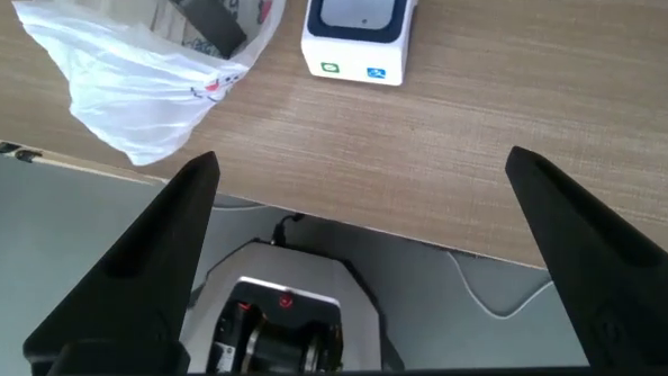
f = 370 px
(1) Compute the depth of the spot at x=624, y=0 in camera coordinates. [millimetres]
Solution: Somewhere near 345 mm.
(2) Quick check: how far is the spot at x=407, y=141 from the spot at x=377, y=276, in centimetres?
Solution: roughly 81 cm
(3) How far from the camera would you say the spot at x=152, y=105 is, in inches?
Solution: Close to 14 in.
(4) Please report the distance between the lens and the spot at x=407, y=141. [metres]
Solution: Depth: 0.36 m.
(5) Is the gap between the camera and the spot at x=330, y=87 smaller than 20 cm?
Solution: No.
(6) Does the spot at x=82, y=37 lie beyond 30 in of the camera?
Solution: No.
